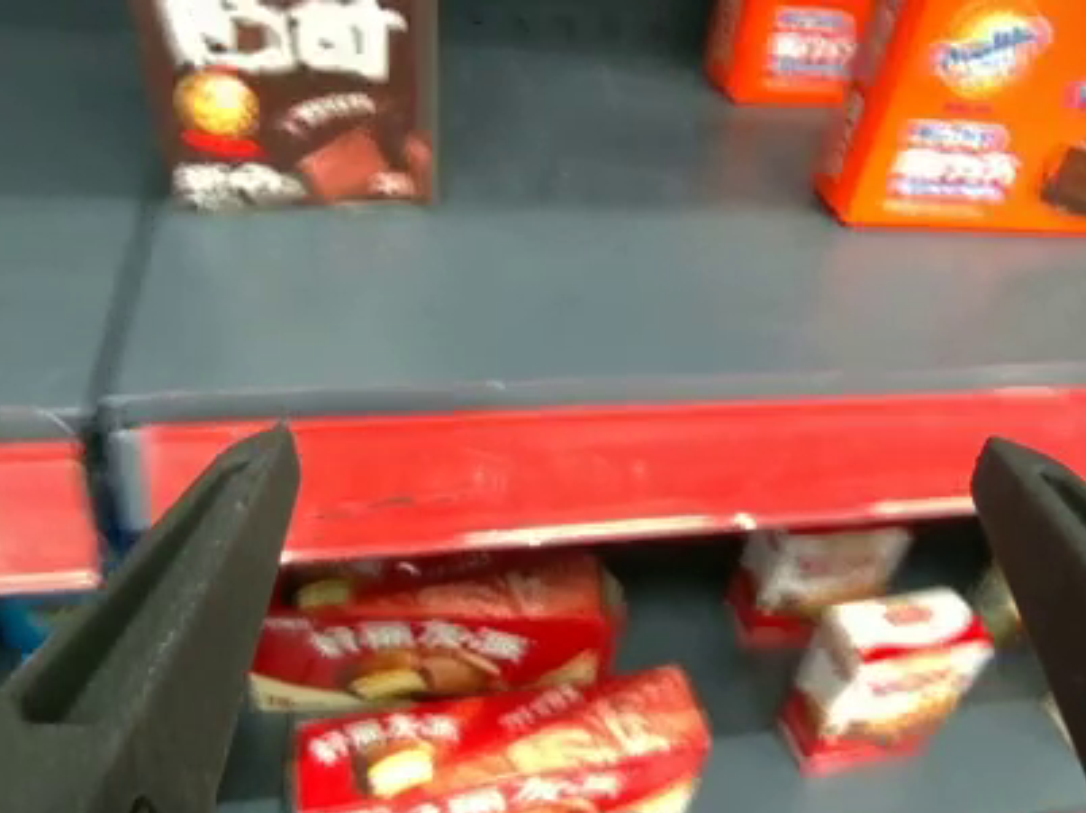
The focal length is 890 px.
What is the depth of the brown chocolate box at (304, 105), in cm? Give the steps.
Actual size ≈ 9.1 cm
Edge pixels: (152, 105), (433, 105)
Size in pixels = 433 - 152 = 281 px
Distance from the camera = focal length · actual size / size in pixels = 890 · 9.1 / 281 = 28.8 cm
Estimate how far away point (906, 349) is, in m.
0.285
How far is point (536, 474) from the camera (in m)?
0.261
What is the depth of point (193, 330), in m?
0.261
